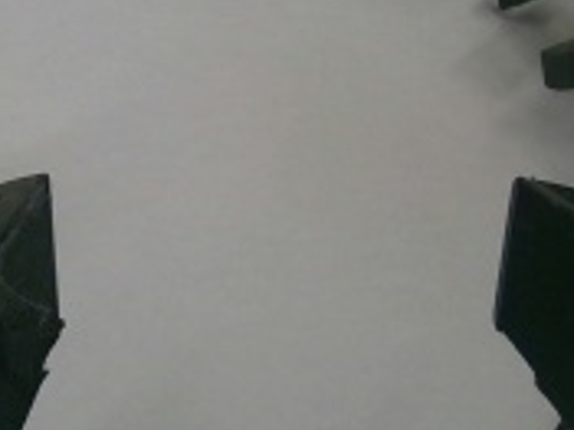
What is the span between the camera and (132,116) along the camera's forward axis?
24.9 centimetres

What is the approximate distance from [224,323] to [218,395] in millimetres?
24

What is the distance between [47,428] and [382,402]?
11.6cm

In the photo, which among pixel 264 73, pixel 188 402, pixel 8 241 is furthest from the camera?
pixel 264 73

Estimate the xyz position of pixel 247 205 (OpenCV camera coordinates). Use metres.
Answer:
(-0.015, -0.004, 0.258)

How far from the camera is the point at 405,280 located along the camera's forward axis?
281mm

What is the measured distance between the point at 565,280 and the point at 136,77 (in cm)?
19.6

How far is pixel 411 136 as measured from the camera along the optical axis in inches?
12.77

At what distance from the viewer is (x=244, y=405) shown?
0.222m

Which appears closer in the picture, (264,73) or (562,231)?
(562,231)

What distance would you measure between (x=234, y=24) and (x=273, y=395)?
0.509 feet

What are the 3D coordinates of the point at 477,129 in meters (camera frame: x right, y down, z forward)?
(0.089, -0.041, 0.352)

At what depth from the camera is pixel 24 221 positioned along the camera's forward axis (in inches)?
3.49

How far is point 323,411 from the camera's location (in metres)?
0.235

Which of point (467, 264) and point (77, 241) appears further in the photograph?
point (467, 264)

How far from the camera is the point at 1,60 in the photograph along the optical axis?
0.230 m

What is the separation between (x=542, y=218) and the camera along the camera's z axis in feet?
0.329

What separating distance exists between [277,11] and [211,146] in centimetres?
8.7

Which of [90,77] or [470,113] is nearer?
[90,77]

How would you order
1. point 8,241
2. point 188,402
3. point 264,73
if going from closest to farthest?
point 8,241, point 188,402, point 264,73

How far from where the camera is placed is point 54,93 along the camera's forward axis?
0.773ft

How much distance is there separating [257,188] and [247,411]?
0.083 m

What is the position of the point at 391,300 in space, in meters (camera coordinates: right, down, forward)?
(0.038, 0.032, 0.274)
